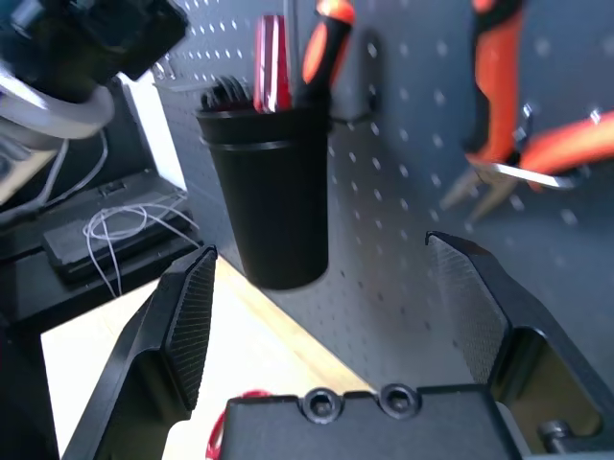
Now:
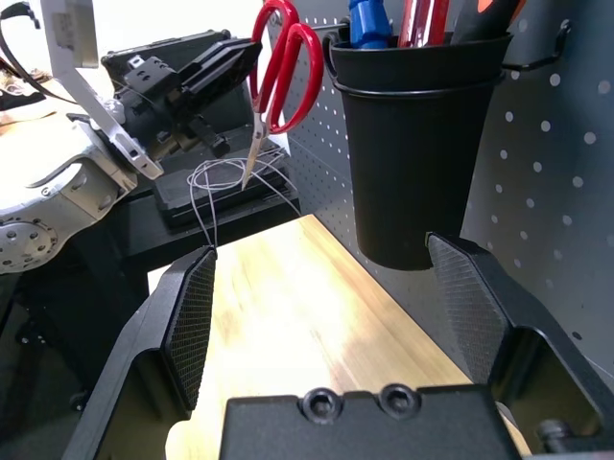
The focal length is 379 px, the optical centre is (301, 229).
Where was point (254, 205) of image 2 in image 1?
[159, 250]
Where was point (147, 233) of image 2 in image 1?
[38, 293]
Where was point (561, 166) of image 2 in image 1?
[392, 193]
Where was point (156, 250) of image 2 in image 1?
[50, 311]
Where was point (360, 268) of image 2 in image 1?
[264, 299]
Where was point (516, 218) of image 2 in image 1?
[372, 237]
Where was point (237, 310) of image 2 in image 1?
hidden
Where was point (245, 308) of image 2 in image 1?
hidden
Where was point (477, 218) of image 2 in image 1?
[346, 240]
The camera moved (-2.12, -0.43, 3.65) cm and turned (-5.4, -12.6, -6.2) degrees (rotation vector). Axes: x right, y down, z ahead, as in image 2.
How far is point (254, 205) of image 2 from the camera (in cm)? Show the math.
In image 1: (159, 250)
Lens distortion: small
With the camera's turn undone = (159, 250) rotated by (5.4, 12.6, 6.2) degrees = (249, 204)
Shift in x = 249 - 254 = -5 px, too small to triangulate
Depth ~ 90.7 cm
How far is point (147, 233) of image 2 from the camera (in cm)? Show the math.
In image 1: (38, 293)
Lens distortion: small
With the camera's turn undone = (38, 293) rotated by (5.4, 12.6, 6.2) degrees = (145, 230)
Shift in y = 230 - 233 = -3 px, too small to triangulate
Depth ~ 86.3 cm
